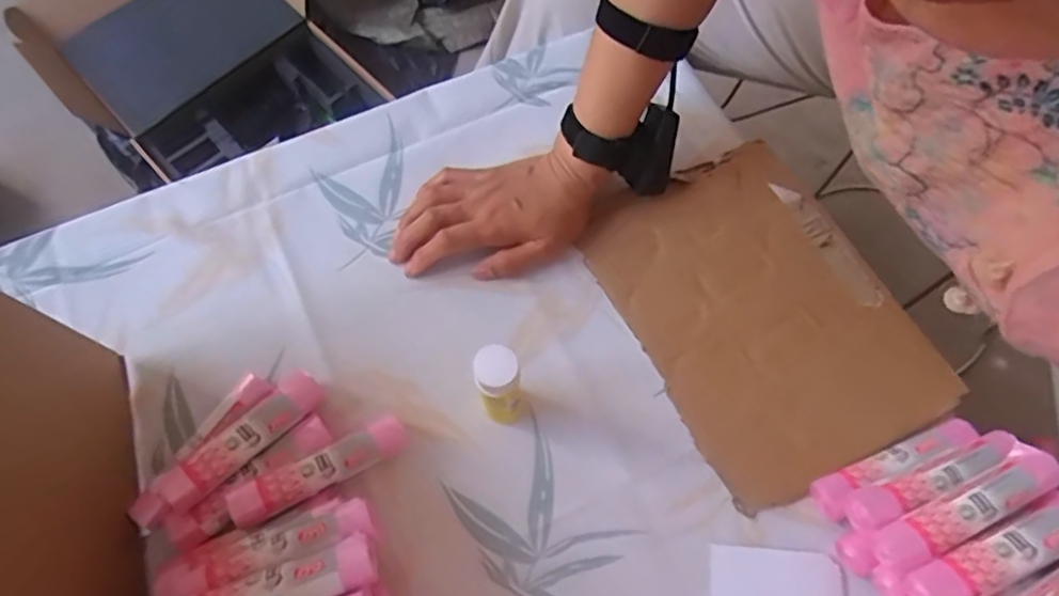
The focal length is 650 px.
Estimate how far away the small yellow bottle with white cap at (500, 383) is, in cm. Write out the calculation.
Edges: (495, 344), (499, 423)
Physical size ≈ 5.4 cm
Size in the image = √((499 - 495)² + (423 - 344)²) = 79 px
Depth = focal length · physical size / size in the image = 650 · 5.4 / 79 = 44.4 cm
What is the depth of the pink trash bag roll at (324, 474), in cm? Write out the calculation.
Edges: (229, 513), (405, 431)
Physical size ≈ 13.3 cm
Size in the image = √((405 - 229)² + (513 - 431)²) = 194 px
Depth = focal length · physical size / size in the image = 650 · 13.3 / 194 = 44.6 cm
